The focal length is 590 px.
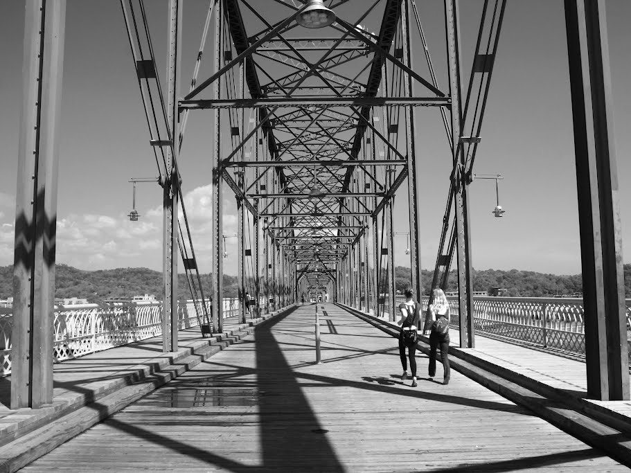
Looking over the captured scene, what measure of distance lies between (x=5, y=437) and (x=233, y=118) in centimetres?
2148

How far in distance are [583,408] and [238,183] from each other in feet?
66.2

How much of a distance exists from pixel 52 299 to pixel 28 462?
2246mm

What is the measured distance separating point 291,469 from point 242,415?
237cm

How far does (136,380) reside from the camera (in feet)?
30.0

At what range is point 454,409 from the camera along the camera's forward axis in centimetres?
735

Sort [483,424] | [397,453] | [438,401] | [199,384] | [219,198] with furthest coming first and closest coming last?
[219,198] → [199,384] → [438,401] → [483,424] → [397,453]

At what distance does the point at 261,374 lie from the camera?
10.8 m

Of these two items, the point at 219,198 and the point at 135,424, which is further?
the point at 219,198

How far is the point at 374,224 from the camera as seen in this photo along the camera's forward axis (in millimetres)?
32968

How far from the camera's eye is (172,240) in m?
12.5

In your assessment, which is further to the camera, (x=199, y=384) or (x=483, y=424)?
(x=199, y=384)

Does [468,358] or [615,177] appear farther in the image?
[468,358]

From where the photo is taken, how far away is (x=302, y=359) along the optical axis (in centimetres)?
1312

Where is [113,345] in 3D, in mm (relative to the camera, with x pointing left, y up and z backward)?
(5098, -2769, -14911)

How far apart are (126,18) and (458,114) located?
24.1 feet

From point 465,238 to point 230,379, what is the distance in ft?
18.8

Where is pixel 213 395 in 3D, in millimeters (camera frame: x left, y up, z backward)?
(1481, -2318, -8562)

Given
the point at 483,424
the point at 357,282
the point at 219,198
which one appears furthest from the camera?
the point at 357,282

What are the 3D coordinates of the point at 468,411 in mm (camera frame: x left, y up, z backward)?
(-1883, -2156, -7208)

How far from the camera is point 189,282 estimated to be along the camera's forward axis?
13.4 metres

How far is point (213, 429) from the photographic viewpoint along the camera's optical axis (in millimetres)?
6390

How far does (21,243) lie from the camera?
654cm
